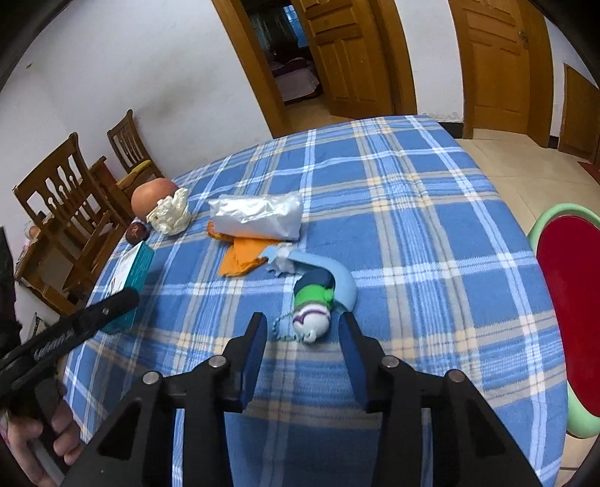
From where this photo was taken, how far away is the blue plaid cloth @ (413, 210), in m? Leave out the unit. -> 0.163
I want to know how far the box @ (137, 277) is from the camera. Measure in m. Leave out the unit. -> 0.168
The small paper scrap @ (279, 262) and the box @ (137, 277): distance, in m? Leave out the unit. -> 0.133
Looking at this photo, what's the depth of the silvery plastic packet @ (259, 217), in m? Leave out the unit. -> 0.160
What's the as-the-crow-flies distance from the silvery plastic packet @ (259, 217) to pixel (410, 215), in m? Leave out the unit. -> 0.113
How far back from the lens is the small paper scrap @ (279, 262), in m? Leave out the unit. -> 0.155
